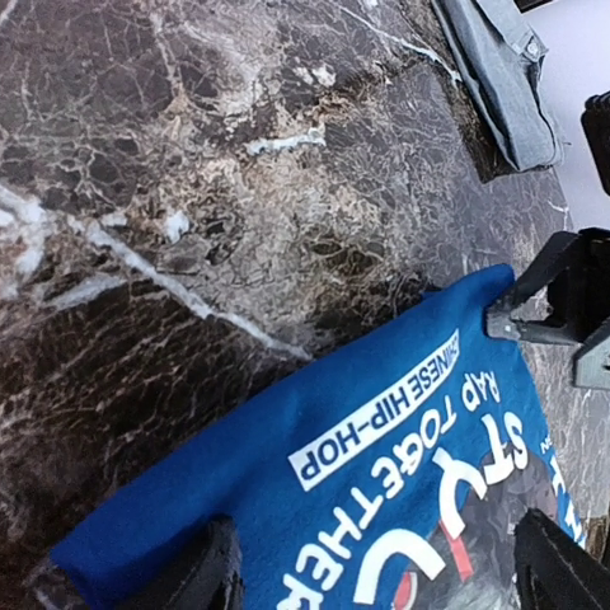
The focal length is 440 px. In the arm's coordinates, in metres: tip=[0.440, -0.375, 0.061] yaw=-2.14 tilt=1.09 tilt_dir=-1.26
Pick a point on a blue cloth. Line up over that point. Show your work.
Blue cloth: pixel (352, 464)
Spot straight below the gripper: (320, 528)
Gap right in the picture ≈ 0.011 m
Gap up in the picture ≈ 0.018 m
Picture right, in the arm's axes = (cos(yaw), sin(yaw)) = (cos(-2.14), sin(-2.14)) = (-0.539, -0.842)
Picture up, in the arm's axes = (-sin(yaw), cos(yaw)) = (0.842, -0.539)
Move = gap right · picture right + gap up · picture up = 0.011 · (-0.539, -0.842) + 0.018 · (0.842, -0.539) = (0.009, -0.019) m
New position = tip + move = (0.440, -0.375) + (0.009, -0.019) = (0.449, -0.394) m
Distance to move = √(0.009² + (-0.019)²) = 0.021 m
Lined up already (within 0.02 m)? 0.021 ≥ 0.02, so no
